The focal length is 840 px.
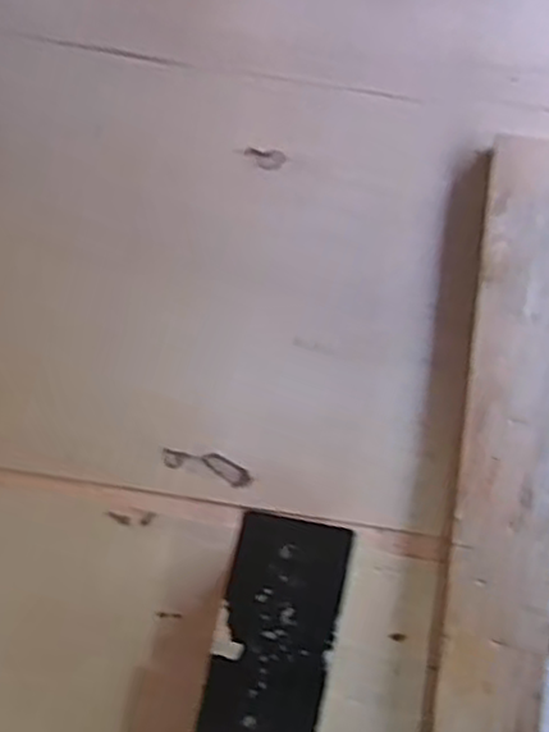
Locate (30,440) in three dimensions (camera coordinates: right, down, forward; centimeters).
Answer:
(-15.0, 4.8, 52.3)

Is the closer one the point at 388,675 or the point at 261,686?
the point at 261,686

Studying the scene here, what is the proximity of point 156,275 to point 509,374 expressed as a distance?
22.9 cm

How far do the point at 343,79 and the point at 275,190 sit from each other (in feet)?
0.292

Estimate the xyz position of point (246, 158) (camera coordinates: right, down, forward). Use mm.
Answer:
(-17, -130, 591)

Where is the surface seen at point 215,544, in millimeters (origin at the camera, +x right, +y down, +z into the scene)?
(-36, 108, 494)

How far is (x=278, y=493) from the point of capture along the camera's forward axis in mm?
506

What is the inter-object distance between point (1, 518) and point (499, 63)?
1.441ft

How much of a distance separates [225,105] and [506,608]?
1.233 ft

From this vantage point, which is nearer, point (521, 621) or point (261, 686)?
point (261, 686)

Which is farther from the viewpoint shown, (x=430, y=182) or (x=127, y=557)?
(x=430, y=182)

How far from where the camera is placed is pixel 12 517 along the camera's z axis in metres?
0.506

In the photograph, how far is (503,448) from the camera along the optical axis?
1.609 ft

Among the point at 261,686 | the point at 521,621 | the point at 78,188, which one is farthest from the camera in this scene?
the point at 78,188

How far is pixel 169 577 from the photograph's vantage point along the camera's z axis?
1.608ft

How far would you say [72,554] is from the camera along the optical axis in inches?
19.57

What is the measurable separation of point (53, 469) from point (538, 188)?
35.2cm

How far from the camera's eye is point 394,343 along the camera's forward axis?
21.33 inches

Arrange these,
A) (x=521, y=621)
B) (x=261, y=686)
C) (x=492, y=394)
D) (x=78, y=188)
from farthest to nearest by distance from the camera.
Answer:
(x=78, y=188), (x=492, y=394), (x=521, y=621), (x=261, y=686)

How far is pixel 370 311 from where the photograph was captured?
0.551 metres

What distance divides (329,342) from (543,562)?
19.1 cm

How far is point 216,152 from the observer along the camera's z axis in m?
0.594

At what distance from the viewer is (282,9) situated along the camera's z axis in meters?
0.622
